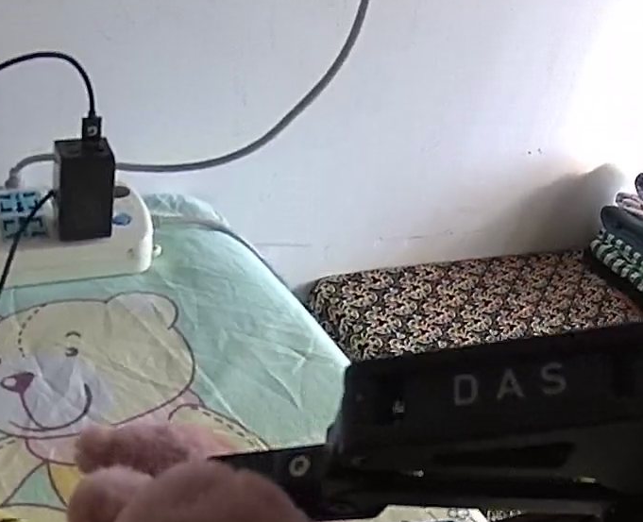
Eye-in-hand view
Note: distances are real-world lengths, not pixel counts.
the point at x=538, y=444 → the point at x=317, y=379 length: 33.4 cm
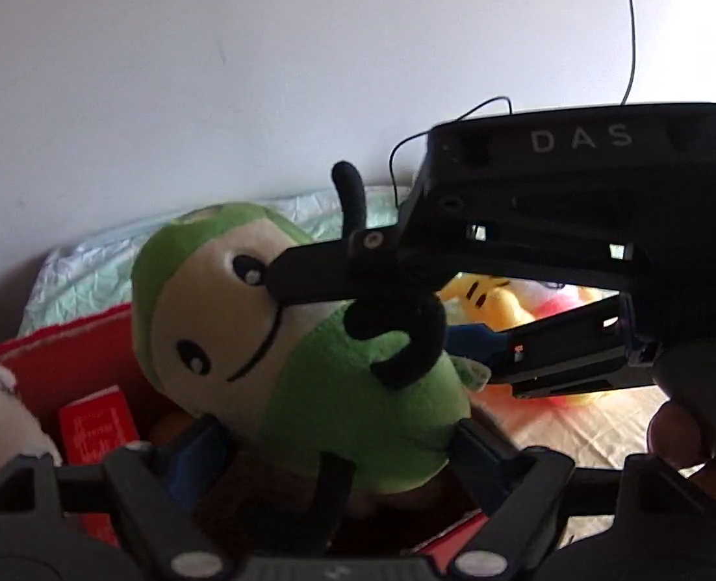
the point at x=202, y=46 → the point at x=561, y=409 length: 54.6 cm
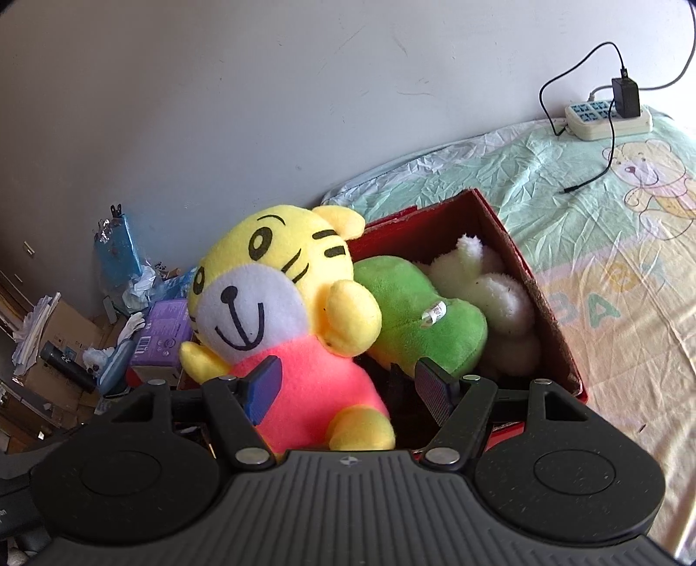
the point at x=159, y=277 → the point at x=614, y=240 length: 103.2 cm
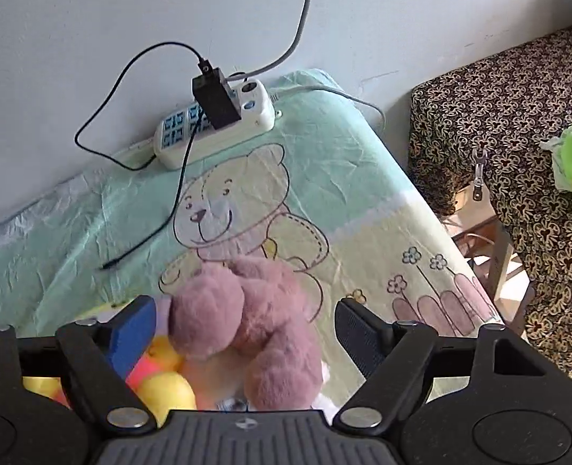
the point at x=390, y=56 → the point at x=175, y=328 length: 58.2 cm
